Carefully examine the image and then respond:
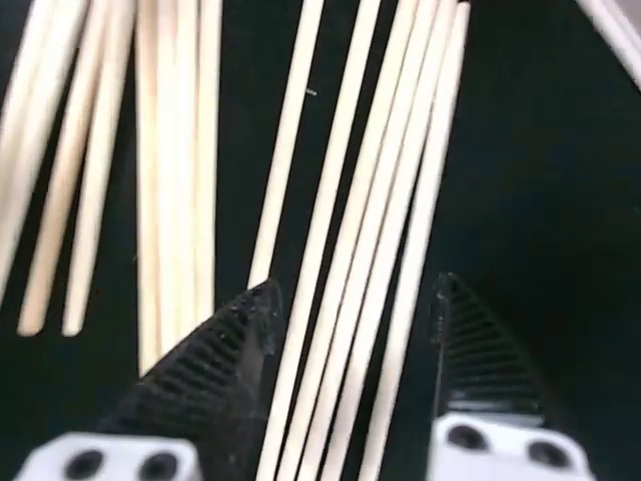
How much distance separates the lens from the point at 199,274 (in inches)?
5.78

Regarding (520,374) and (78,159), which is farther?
(78,159)

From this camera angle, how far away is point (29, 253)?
0.14 metres

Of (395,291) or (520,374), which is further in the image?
(395,291)

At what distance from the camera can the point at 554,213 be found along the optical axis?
0.15 m

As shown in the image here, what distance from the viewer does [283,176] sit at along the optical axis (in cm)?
14.3

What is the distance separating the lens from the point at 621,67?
0.461 feet

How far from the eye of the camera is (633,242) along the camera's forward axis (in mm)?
152

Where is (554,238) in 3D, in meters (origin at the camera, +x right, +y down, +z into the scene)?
(0.079, 0.002, 0.151)

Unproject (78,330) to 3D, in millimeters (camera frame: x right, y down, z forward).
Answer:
(-77, 32, 150)

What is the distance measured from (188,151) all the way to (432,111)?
76 millimetres

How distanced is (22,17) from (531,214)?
0.17 m

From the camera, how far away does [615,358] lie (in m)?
0.16

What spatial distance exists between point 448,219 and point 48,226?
12.6 cm

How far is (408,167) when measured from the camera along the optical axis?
0.470 ft

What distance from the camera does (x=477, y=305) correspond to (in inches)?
4.51

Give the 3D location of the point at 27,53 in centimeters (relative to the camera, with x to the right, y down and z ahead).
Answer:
(-8.3, -5.2, 13.1)

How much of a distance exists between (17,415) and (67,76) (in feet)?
0.37

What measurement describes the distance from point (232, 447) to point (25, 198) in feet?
0.34

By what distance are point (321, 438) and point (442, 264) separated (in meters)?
0.07
